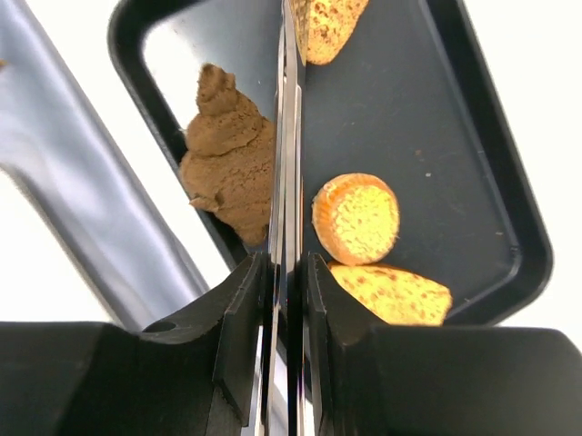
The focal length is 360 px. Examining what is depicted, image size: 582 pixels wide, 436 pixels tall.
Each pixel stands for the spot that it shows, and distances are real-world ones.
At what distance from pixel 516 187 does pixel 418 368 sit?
0.314 meters

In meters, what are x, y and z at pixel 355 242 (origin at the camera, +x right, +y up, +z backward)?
(0.039, -0.019, -0.251)

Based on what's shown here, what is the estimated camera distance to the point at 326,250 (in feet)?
0.884

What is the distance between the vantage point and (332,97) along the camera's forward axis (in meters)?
0.271

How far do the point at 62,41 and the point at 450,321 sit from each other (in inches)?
14.38

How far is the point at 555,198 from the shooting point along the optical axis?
12.63 inches

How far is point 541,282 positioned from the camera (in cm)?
30.3

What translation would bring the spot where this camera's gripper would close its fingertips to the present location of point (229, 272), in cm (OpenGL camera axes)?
(-4.8, -2.5, -12.6)

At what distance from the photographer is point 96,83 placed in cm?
24.1

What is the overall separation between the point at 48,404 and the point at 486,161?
332 millimetres

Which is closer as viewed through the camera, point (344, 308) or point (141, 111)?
point (344, 308)

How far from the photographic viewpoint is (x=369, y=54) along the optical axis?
0.272 metres

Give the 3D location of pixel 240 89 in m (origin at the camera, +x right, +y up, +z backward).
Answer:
(-0.042, 0.091, -0.258)

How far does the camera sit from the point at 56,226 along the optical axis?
236 millimetres

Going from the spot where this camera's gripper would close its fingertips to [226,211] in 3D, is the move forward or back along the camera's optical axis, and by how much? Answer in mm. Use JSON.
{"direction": "forward", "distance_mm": 79}

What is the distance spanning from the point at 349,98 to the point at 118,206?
18.5 cm

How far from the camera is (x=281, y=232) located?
0.420 feet

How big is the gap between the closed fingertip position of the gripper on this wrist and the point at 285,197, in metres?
0.031

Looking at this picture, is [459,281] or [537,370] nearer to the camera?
[537,370]

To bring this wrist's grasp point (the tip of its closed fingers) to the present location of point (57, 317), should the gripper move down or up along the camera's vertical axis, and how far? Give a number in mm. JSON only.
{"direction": "down", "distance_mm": 50}

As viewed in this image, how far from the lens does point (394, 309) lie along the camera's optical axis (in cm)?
27.9

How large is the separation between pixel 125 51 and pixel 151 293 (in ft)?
0.543

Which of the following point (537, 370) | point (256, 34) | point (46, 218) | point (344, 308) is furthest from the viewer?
point (256, 34)

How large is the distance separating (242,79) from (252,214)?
10.1 centimetres

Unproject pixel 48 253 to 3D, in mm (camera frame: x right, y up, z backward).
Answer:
(-160, -25, -226)

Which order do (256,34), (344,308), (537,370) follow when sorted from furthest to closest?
1. (256,34)
2. (344,308)
3. (537,370)

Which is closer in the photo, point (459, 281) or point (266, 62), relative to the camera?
point (266, 62)
